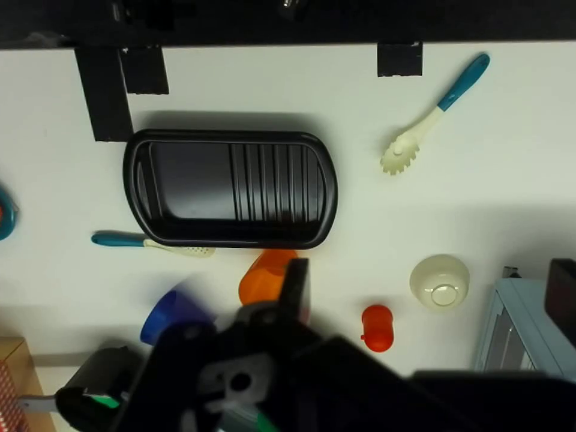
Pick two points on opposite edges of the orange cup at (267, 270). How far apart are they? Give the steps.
Actual size ≈ 7.4 cm
Opposite edges: (253, 303), (278, 249)
Size in the image = √((278 − 253)² + (303 − 249)²) = 60 px
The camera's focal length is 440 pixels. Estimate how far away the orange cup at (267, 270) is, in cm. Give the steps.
Depth = focal length × actual size / size in the image = 440 × 7.4 / 60 = 54.3 cm
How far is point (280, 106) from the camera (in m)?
0.512
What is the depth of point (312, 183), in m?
0.546
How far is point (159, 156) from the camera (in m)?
0.539
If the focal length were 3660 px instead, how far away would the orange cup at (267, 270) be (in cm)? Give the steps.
Depth = focal length × actual size / size in the image = 3660 × 7.4 / 60 = 451.4 cm
